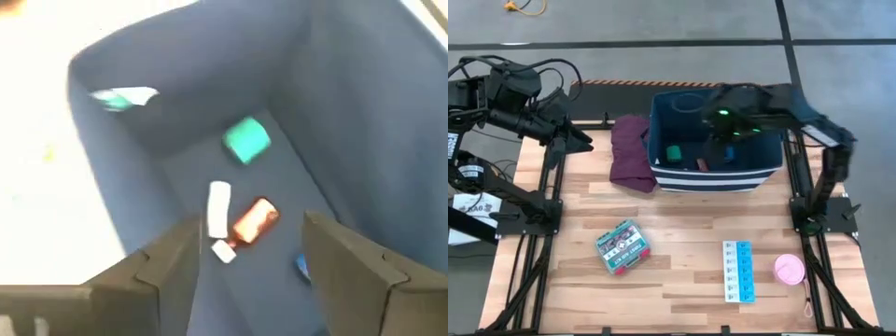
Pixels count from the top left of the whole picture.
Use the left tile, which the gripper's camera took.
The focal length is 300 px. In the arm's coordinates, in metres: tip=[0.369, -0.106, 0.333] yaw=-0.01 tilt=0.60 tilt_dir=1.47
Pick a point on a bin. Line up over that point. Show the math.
Bin: pixel (333, 112)
Where the gripper would land: (213, 238)
Error right in the image ≈ 0.141 m
Error up in the image ≈ 0.149 m
Image right, in the arm's axes = (cos(yaw), sin(yaw)) = (cos(-0.01), sin(-0.01)) = (1.000, -0.010)
Image up, in the arm's axes = (-sin(yaw), cos(yaw)) = (0.010, 1.000)
Move = error right · image right + error up · image up = 0.141 · (1.000, -0.010) + 0.149 · (0.010, 1.000) = (0.142, 0.148) m
New position = tip + move = (0.369, -0.106) + (0.142, 0.148) = (0.511, 0.042) m
Distance to move = √(0.142² + 0.148²) = 0.205 m
Lined up before the move (within 0.02 m)? 0.205 ≥ 0.02, so no
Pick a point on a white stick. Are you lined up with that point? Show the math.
White stick: pixel (219, 207)
Where the gripper would land: (213, 238)
Error right in the image ≈ 0.008 m
Error up in the image ≈ 0.045 m
Image right, in the arm's axes = (cos(yaw), sin(yaw)) = (cos(-0.01), sin(-0.01)) = (1.000, -0.010)
Image up, in the arm's axes = (-sin(yaw), cos(yaw)) = (0.010, 1.000)
Move = error right · image right + error up · image up = 0.008 · (1.000, -0.010) + 0.045 · (0.010, 1.000) = (0.008, 0.045) m
New position = tip + move = (0.369, -0.106) + (0.008, 0.045) = (0.377, -0.061) m
Distance to move = √(0.008² + 0.045²) = 0.046 m
Lined up (within 0.02 m)? 0.046 ≥ 0.02, so no
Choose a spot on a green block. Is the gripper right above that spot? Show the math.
Green block: pixel (247, 140)
Where the gripper would land: (213, 238)
Error right in the image ≈ 0.047 m
Error up in the image ≈ 0.139 m
Image right, in the arm's axes = (cos(yaw), sin(yaw)) = (cos(-0.01), sin(-0.01)) = (1.000, -0.010)
Image up, in the arm's axes = (-sin(yaw), cos(yaw)) = (0.010, 1.000)
Move = error right · image right + error up · image up = 0.047 · (1.000, -0.010) + 0.139 · (0.010, 1.000) = (0.048, 0.139) m
New position = tip + move = (0.369, -0.106) + (0.048, 0.139) = (0.417, 0.033) m
Distance to move = √(0.048² + 0.139²) = 0.147 m
Lined up (within 0.02 m)? 0.147 ≥ 0.02, so no
